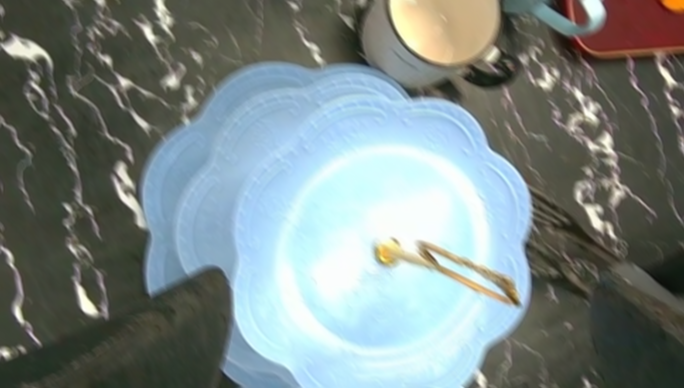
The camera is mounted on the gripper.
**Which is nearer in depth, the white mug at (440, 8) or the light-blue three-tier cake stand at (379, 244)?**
The light-blue three-tier cake stand.

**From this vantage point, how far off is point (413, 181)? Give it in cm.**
30.4 cm.

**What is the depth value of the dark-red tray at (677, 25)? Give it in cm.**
57.1 cm.

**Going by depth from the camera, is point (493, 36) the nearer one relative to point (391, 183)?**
Nope.

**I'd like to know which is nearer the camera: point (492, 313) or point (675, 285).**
Point (492, 313).

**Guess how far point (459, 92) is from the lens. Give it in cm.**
53.3 cm.

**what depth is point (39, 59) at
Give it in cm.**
47.5 cm.

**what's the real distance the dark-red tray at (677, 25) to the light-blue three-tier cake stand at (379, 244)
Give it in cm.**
45.3 cm.

